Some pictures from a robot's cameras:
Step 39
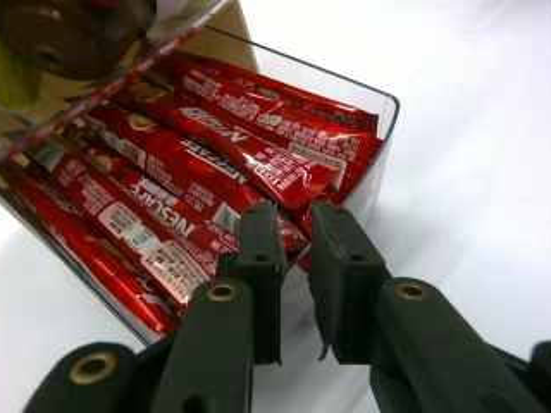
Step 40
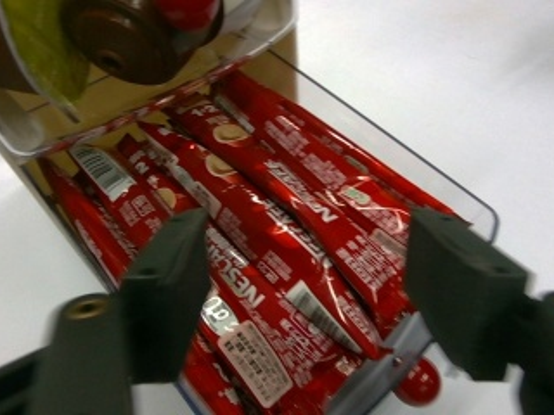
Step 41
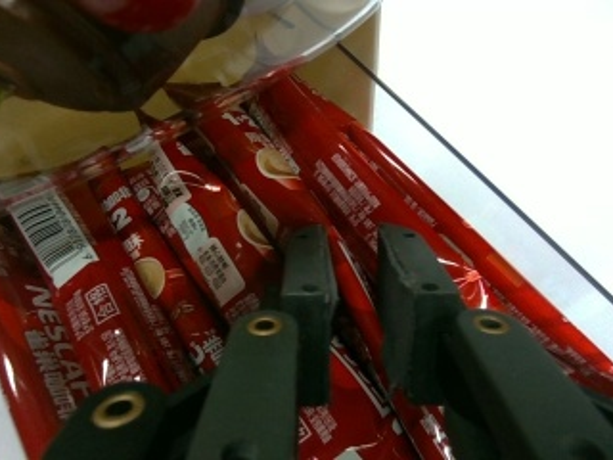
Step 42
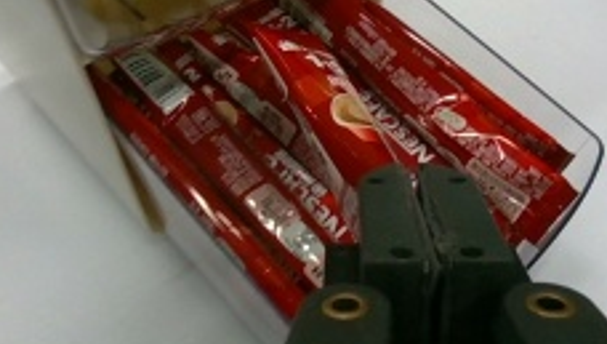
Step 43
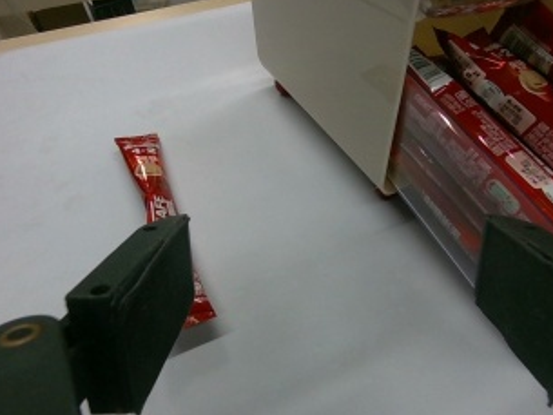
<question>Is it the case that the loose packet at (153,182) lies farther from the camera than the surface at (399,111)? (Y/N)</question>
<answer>Y</answer>
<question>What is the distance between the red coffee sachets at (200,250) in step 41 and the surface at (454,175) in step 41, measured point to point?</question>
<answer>13.9 cm</answer>
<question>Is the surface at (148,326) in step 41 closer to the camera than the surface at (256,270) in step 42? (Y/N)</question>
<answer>Y</answer>
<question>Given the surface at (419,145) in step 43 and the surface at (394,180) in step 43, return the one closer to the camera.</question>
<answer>the surface at (419,145) in step 43</answer>
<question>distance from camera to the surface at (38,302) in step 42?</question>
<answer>23.5 cm</answer>
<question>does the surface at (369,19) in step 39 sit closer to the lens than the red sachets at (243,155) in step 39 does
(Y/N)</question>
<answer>N</answer>
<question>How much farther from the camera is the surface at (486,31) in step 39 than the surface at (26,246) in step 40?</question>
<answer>4.7 cm</answer>
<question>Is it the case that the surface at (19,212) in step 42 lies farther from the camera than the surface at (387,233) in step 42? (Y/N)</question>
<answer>Y</answer>
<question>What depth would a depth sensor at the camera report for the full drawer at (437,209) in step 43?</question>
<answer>16.2 cm</answer>
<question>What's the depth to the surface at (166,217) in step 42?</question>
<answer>21.6 cm</answer>
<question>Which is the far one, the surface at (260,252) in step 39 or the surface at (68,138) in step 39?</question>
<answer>the surface at (68,138) in step 39</answer>
